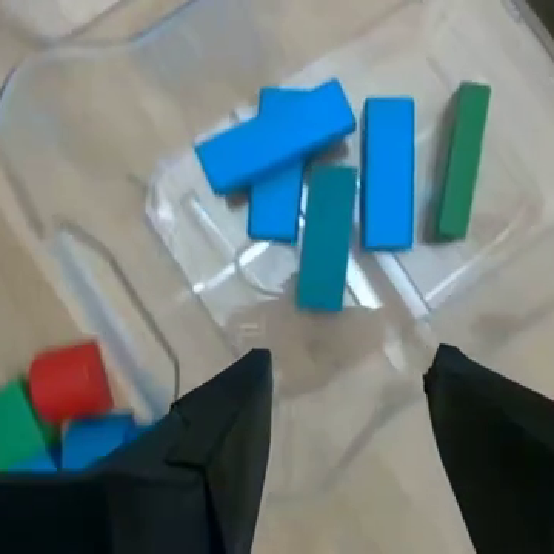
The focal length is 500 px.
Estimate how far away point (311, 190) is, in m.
0.249
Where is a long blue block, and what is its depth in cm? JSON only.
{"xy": [288, 133], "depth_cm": 23.9}
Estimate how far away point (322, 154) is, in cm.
26.5
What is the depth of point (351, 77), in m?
0.270
